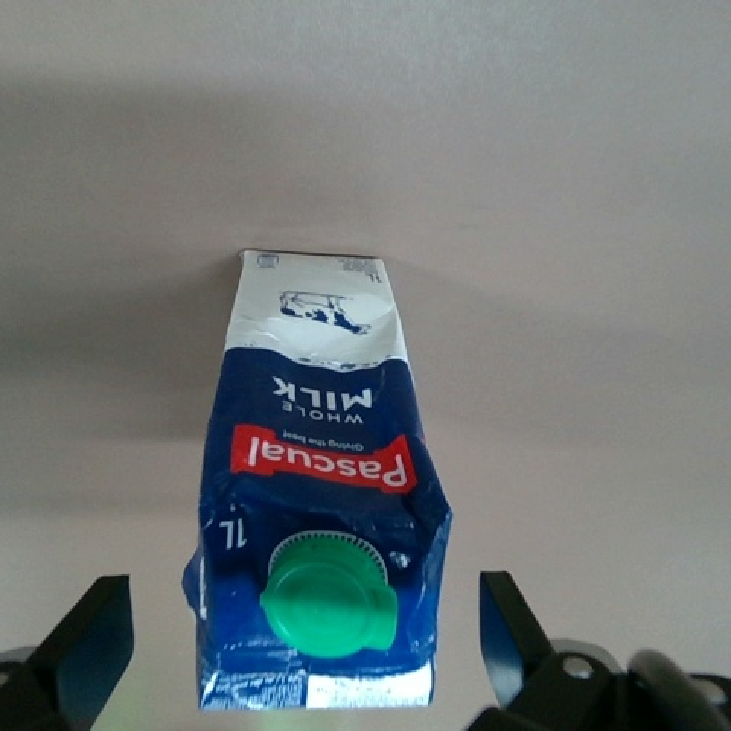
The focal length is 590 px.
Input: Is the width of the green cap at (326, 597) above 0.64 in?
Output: Yes
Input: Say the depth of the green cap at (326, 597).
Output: Looks like 14.2 cm.
